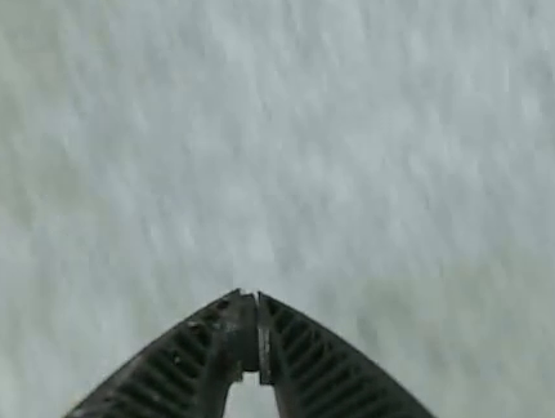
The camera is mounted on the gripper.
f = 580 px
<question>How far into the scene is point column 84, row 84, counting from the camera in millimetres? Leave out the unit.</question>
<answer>203</answer>
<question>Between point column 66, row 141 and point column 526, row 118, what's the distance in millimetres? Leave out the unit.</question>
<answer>185</answer>
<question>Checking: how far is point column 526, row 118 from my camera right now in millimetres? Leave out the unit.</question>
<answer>249</answer>
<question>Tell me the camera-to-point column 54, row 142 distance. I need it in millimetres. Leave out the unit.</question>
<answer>202</answer>
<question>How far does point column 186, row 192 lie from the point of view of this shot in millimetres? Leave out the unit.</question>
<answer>214</answer>
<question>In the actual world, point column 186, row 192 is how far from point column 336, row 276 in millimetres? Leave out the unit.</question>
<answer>68</answer>
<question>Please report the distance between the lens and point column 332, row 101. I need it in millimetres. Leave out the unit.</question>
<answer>226</answer>
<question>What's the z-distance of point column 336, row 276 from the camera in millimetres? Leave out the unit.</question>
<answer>232</answer>
